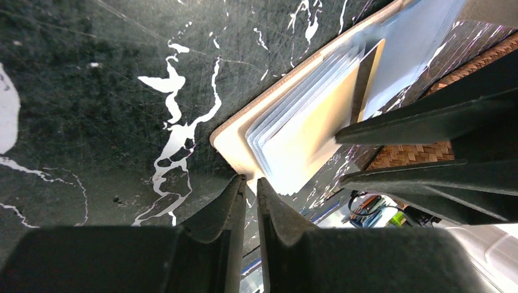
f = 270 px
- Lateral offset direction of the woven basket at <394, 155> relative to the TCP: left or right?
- Right, that's it.
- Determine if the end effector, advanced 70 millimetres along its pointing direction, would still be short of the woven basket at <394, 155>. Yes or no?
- Yes
